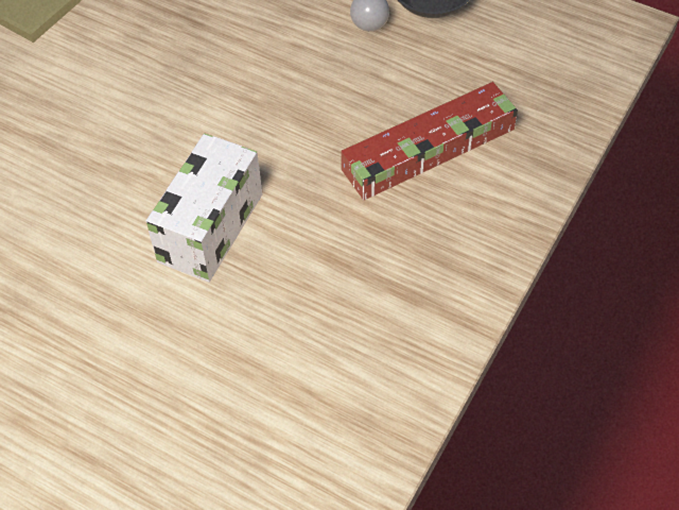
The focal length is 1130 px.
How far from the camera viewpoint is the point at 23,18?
1.387m

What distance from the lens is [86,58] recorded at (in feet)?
4.437

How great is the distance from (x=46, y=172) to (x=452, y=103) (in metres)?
0.457

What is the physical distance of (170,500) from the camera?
1.043 meters

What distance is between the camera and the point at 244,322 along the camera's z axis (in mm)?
1147

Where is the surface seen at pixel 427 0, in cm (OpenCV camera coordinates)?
(10.7, -31.2, 139.3)

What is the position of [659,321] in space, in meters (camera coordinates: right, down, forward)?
(0.597, 0.124, 2.115)

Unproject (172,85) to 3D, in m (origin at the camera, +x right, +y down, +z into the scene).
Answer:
(-0.195, -0.198, 1.327)

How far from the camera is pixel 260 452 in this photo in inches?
42.06

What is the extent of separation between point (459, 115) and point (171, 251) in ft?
1.153

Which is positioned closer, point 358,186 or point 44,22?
point 358,186

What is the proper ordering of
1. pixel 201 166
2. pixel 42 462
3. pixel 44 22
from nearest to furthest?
pixel 42 462, pixel 201 166, pixel 44 22

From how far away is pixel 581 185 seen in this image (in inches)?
48.70

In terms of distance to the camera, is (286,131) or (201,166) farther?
(286,131)

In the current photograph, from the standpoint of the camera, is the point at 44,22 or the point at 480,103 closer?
the point at 480,103

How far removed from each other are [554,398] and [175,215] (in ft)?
3.595

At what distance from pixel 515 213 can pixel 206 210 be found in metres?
0.333

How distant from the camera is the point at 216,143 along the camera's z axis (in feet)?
3.865

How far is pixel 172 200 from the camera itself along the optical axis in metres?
1.139

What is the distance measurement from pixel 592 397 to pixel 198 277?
106.9cm

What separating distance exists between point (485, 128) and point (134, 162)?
1.283 ft

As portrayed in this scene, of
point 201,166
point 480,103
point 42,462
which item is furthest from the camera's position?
point 480,103

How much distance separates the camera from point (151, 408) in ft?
3.593
